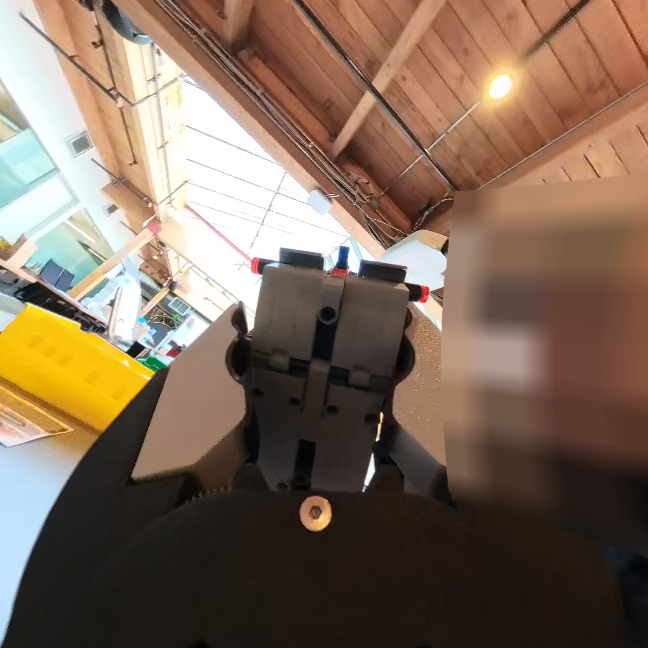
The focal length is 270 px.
[INFO] the spot at (287, 121) depth from viewpoint: 8 ft
[INFO] farther from lens, the spot at (45, 443) or the spot at (475, 176): the spot at (475, 176)
[INFO] excess range of the spot at (545, 85) relative to the spot at (461, 616): 6 ft
[INFO] camera range to the spot at (621, 145): 6 ft
